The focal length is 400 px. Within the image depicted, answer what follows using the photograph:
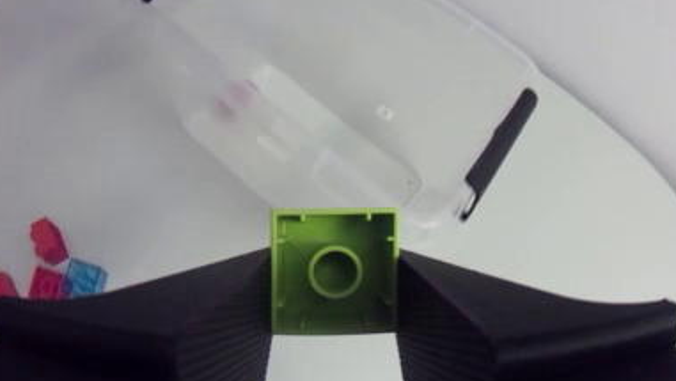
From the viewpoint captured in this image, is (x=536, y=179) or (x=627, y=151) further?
(x=627, y=151)

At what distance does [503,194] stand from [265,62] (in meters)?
0.31

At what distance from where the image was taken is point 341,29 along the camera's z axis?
36.0 centimetres

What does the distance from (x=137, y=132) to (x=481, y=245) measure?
14.69 inches

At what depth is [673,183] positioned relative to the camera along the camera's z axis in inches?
20.59

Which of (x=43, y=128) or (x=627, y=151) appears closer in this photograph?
(x=43, y=128)

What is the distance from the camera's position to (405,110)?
0.38 m

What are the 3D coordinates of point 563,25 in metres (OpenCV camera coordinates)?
(0.334, -0.236, 0.491)

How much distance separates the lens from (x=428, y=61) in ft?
1.06

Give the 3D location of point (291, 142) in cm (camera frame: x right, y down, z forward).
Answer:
(-2.4, -2.4, 20.4)

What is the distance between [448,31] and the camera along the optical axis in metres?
0.30

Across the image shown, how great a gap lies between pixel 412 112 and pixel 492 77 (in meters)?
0.10

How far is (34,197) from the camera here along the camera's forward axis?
321mm

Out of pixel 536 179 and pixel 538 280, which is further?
pixel 536 179

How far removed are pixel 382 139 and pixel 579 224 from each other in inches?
10.54

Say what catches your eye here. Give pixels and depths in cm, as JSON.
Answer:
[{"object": "container", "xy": [320, 64], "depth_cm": 40.6}]

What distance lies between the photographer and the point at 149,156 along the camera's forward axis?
0.37 meters

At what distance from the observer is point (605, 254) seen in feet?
1.37
